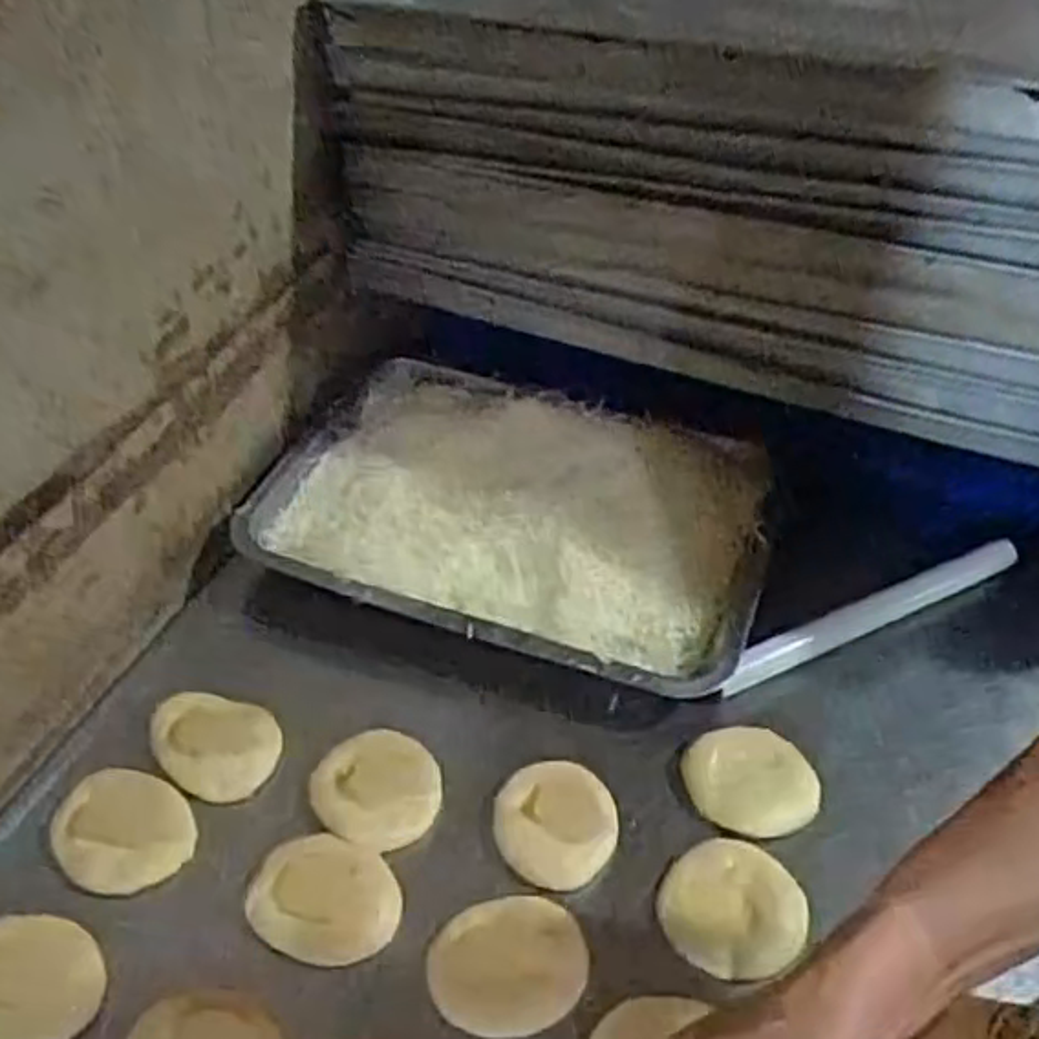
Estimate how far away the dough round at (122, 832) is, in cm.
58.4
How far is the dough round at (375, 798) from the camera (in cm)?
60.4
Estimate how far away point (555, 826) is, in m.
0.584
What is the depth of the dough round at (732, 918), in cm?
55.3
